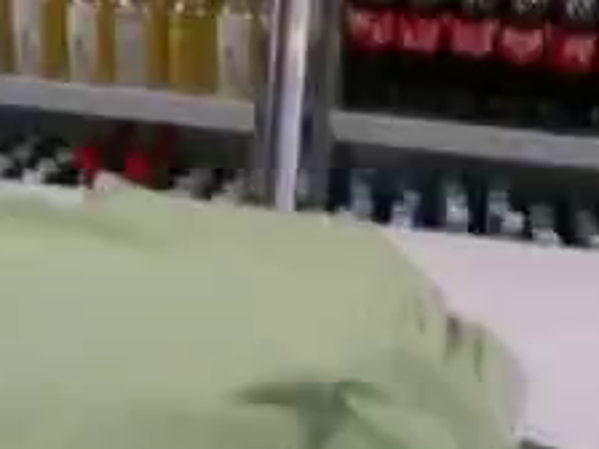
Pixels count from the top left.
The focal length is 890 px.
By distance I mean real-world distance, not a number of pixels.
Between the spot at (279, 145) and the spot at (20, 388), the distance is 36.1 in.
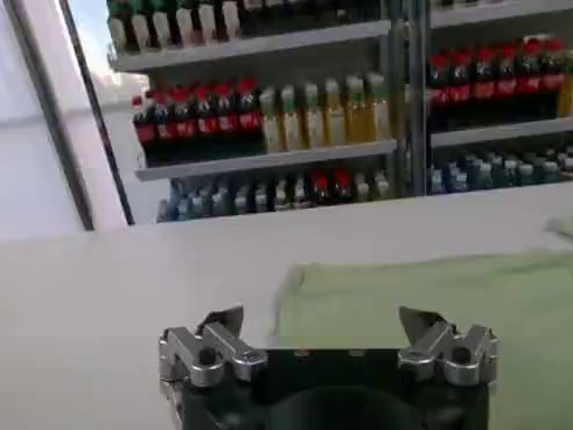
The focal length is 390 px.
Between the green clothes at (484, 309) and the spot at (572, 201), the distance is 11.7 in.
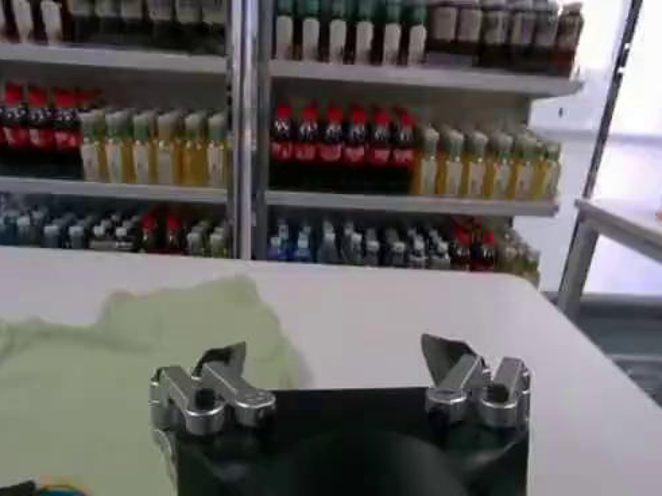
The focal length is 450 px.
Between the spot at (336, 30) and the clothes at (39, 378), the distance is 45.6 in.
